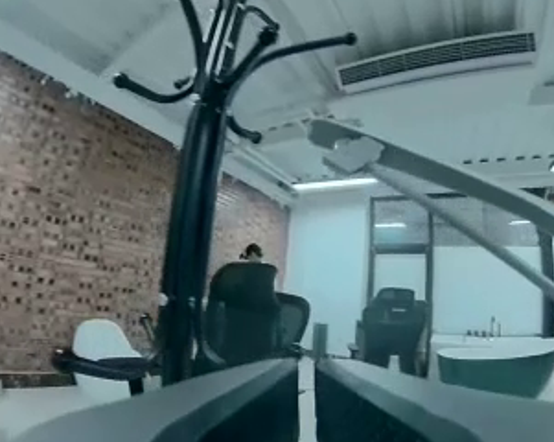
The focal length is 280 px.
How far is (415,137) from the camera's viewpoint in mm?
4575

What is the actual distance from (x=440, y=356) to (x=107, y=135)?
19.332ft

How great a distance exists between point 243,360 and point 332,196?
6.06 m

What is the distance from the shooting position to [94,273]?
338.5 cm

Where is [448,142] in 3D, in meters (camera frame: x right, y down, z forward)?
(3.201, -1.466, 4.523)

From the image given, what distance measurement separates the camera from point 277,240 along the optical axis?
6967 millimetres

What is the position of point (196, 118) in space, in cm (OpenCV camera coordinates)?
(-16.0, -19.7, 51.6)

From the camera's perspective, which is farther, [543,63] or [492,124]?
[492,124]

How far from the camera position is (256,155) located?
18.452ft

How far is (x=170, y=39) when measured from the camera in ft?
9.85

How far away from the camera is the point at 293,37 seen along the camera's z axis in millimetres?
2870

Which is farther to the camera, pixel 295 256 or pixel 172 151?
pixel 295 256

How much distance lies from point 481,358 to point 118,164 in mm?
5807

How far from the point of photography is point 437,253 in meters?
5.70

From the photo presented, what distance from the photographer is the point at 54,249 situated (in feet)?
9.72

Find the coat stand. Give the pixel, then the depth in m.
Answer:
(199,185), 0.503 m

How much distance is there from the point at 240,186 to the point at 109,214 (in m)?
2.86

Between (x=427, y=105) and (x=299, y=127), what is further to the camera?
(x=299, y=127)
